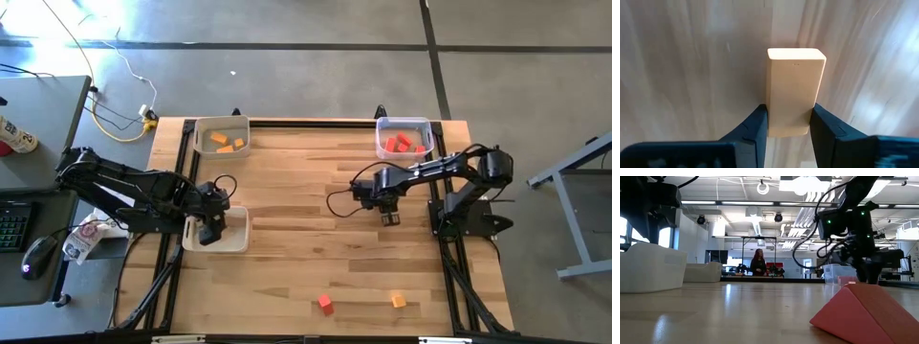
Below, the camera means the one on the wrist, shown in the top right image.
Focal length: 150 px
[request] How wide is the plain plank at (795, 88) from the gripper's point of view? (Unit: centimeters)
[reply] Looks like 3 centimeters.
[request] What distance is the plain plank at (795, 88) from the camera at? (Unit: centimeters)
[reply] It's about 9 centimeters away.
